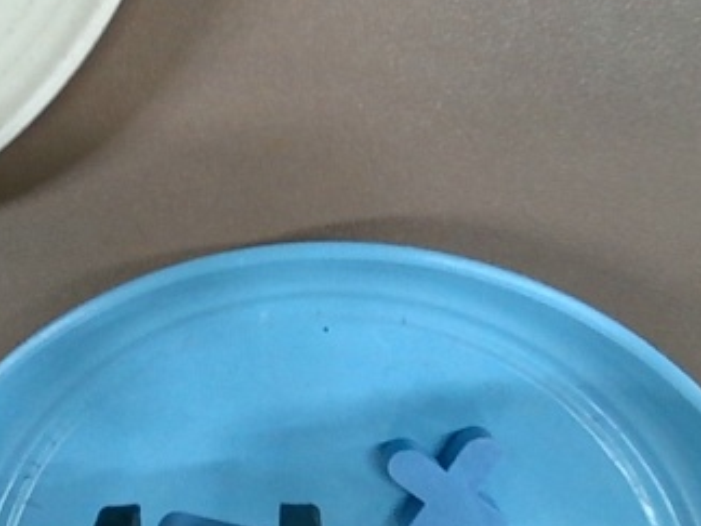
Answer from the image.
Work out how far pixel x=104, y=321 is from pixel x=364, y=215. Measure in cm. 5.9
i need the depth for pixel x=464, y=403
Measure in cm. 18.5
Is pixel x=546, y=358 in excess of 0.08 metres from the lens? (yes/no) Yes.
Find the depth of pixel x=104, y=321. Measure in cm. 16.4
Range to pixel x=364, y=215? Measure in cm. 18.3
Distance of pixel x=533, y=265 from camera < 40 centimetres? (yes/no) Yes.
